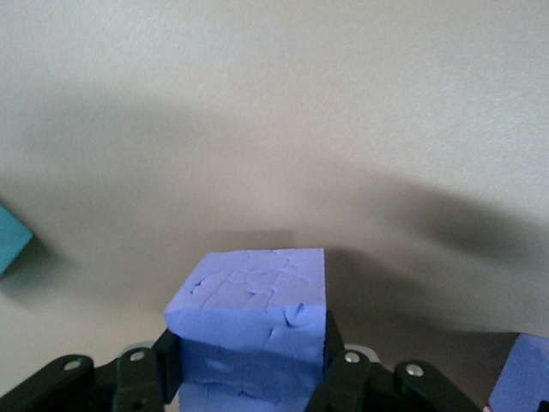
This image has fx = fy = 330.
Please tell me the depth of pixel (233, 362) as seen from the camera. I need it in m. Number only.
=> 0.122
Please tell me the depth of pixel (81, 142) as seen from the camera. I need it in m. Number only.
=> 0.209
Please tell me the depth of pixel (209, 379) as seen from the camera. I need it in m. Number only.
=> 0.125
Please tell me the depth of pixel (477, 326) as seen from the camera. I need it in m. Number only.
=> 0.220
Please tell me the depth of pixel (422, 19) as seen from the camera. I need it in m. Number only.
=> 0.177
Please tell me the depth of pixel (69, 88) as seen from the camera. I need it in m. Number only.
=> 0.201
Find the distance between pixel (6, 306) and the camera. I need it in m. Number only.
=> 0.246
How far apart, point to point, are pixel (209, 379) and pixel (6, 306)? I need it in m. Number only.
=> 0.213
